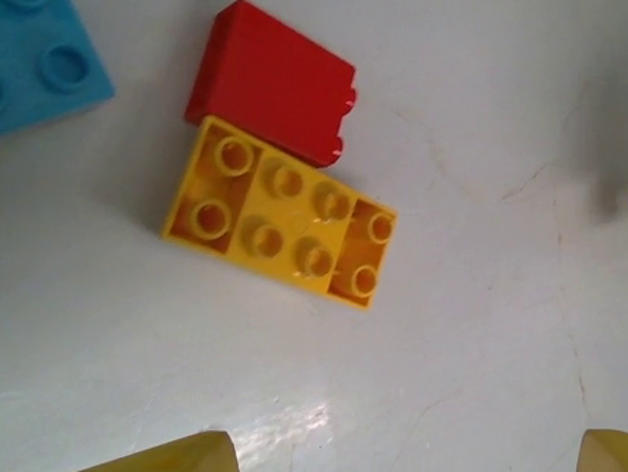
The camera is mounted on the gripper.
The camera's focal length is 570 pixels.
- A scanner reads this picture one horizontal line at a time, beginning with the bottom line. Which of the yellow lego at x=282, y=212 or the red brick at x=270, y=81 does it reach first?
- the yellow lego
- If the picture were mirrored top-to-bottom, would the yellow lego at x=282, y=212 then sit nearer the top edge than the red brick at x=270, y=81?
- yes
